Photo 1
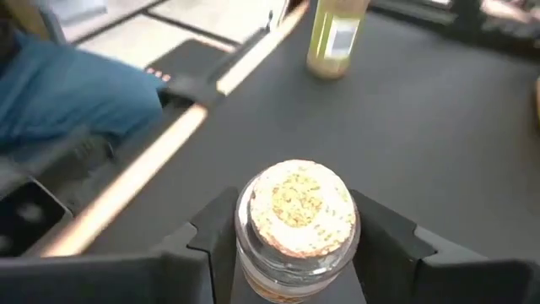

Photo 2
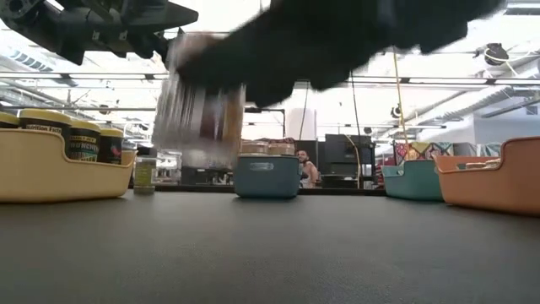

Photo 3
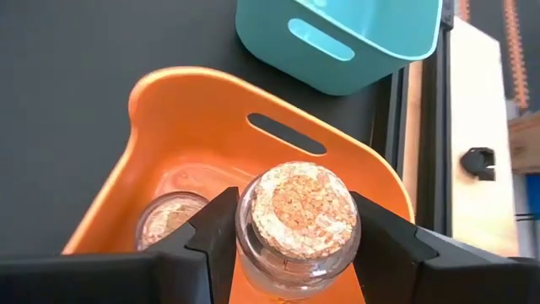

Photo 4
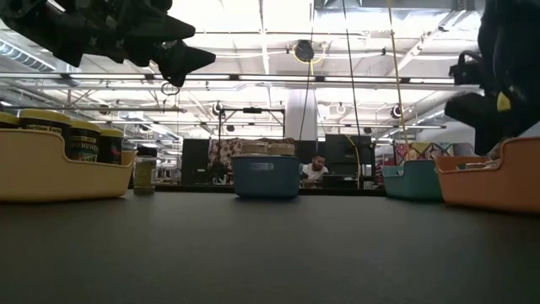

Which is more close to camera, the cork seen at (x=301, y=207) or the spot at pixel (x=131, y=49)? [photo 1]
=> the cork seen at (x=301, y=207)
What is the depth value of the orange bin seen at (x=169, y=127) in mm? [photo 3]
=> 148 mm
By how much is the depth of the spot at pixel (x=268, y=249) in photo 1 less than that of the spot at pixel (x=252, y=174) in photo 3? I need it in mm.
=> 119 mm
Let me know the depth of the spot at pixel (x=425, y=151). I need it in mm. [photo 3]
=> 246 mm
